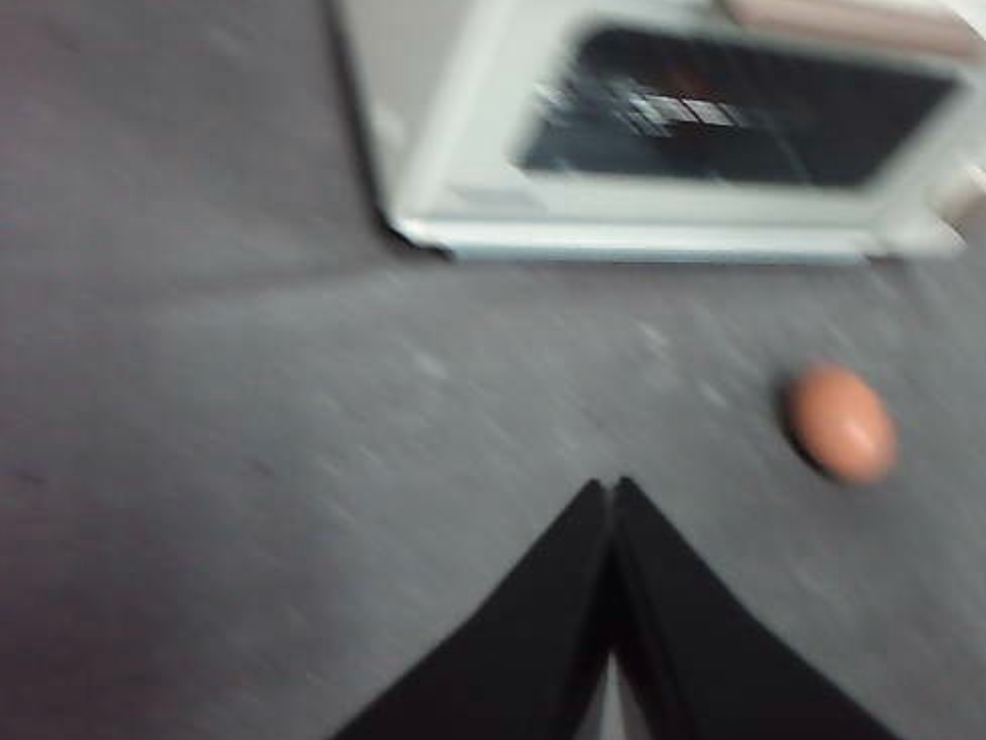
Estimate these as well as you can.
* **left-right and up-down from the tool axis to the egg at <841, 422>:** 11.3 centimetres right / 15.4 centimetres down
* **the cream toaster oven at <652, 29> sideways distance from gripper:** 1.5 centimetres right
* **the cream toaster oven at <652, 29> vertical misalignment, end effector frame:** 3.8 centimetres up
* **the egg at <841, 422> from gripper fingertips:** 35.5 centimetres
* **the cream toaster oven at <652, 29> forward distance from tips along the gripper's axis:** 27.0 centimetres
